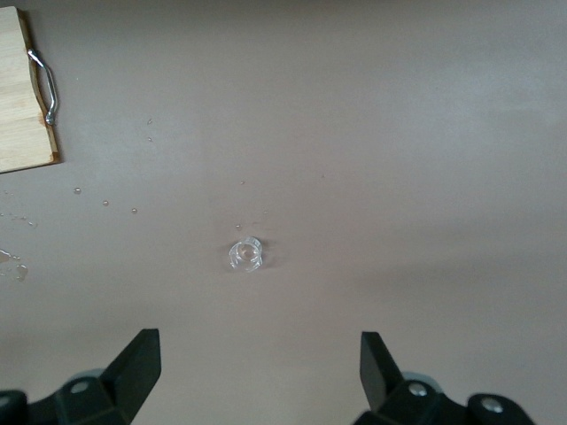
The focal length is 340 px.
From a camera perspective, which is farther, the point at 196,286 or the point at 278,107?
the point at 196,286

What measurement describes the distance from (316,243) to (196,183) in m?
0.224

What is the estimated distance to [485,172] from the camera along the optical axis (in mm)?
558

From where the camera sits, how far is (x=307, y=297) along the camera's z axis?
23.27 inches

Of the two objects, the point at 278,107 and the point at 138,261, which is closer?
the point at 278,107

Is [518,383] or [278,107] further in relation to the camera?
[518,383]

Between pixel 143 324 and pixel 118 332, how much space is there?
1.97 inches

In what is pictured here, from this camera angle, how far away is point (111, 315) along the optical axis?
60.2 cm

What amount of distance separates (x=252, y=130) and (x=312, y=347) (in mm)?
387

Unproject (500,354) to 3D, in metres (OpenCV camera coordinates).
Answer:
(0.378, 0.248, 0.599)

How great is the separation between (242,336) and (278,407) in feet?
0.497

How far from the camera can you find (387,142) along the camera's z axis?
55.4cm

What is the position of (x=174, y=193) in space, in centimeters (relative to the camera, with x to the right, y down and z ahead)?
(-18.6, -3.4, 57.1)

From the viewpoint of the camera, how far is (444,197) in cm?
56.4

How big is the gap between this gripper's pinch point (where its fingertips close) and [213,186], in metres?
0.432

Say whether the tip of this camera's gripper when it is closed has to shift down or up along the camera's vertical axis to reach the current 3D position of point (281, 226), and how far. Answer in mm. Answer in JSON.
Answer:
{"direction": "up", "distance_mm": 39}

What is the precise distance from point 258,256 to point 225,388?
0.834ft

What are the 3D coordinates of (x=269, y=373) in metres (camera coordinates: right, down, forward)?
(-0.028, 0.285, 0.611)

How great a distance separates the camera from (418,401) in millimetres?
100

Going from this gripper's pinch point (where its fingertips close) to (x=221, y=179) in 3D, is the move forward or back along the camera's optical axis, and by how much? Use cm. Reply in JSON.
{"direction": "forward", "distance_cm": 40.3}

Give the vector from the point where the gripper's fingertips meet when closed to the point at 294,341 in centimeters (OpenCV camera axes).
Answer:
(2.7, 16.5, 43.9)

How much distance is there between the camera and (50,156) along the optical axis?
550 mm

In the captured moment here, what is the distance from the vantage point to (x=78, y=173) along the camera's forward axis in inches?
22.42

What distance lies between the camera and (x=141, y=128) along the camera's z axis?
55.8cm

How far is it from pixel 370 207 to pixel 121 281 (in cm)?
44.5
